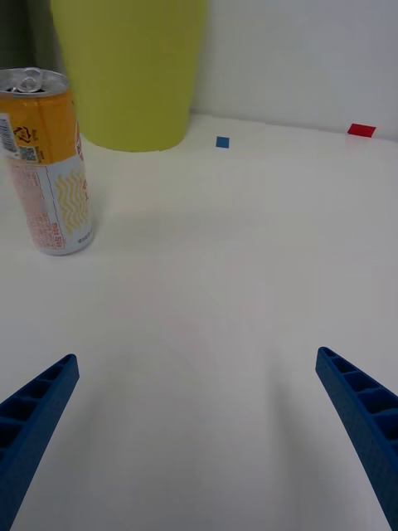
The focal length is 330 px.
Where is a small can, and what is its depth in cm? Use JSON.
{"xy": [39, 128], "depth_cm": 20.1}
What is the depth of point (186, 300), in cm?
26.2
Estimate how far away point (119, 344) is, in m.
0.23
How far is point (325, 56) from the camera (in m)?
0.50
